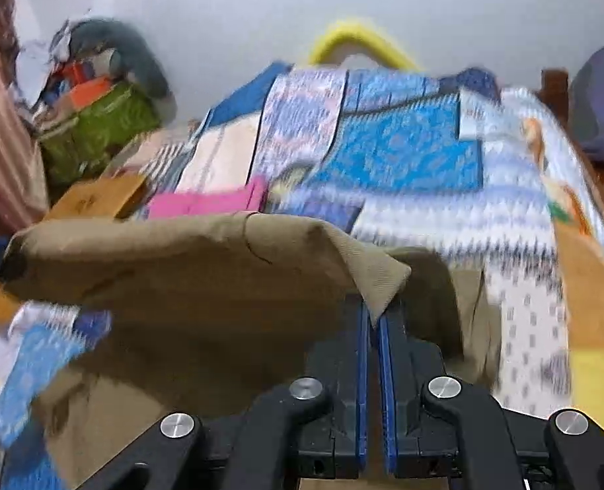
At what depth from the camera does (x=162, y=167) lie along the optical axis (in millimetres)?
1119

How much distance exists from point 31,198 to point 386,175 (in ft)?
5.651

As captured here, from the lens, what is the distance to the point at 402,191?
0.514m

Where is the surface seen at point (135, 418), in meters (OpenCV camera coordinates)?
(-0.139, 0.142, 0.294)

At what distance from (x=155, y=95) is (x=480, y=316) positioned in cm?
183.9

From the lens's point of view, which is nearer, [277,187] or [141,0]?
[277,187]

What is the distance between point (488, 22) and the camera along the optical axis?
123.7 centimetres

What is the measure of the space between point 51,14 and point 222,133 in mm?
1736

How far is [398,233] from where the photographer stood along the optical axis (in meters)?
0.437

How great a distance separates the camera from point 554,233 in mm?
383

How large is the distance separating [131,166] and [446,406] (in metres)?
1.235

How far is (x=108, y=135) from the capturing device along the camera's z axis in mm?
1592

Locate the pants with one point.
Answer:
(193, 273)

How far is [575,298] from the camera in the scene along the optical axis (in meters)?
0.323

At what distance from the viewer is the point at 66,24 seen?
57.31 inches

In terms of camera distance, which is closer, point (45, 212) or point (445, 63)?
point (445, 63)

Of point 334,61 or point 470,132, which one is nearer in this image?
point 470,132

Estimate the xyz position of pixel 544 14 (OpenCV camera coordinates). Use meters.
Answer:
(0.876, -0.854, 1.143)
